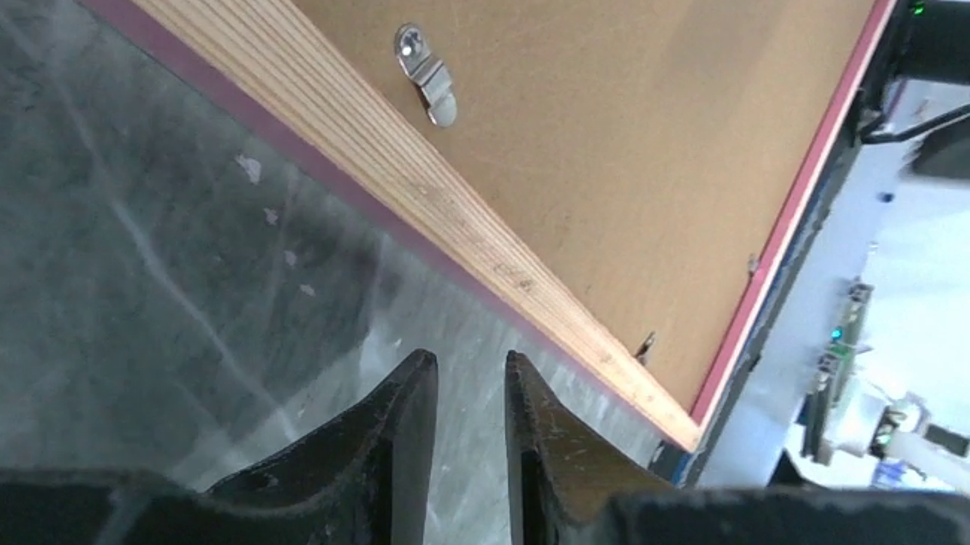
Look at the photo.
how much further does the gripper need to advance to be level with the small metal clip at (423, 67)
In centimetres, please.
3.6 cm
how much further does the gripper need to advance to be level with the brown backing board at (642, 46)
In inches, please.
4.0 in
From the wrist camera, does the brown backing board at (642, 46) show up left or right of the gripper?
right
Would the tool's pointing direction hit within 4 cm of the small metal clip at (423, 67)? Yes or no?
no
